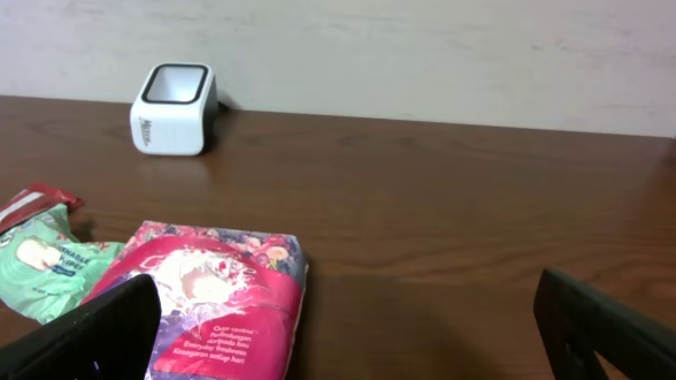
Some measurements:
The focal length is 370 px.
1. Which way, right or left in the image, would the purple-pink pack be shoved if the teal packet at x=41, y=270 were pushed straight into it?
right
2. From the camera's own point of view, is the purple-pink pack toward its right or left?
left
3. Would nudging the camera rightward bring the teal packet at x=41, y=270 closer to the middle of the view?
no
